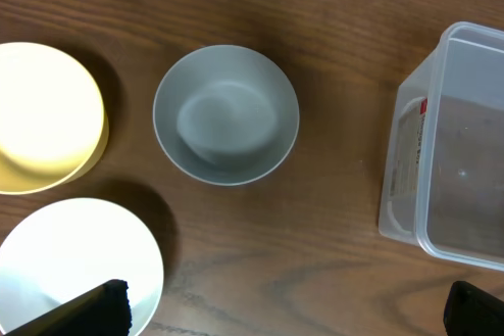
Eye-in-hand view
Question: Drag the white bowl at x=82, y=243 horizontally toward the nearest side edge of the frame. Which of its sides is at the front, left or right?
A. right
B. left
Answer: B. left

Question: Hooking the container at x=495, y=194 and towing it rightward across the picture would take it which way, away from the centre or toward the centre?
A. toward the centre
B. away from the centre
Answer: B. away from the centre

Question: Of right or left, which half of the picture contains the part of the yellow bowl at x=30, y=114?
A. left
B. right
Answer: A. left

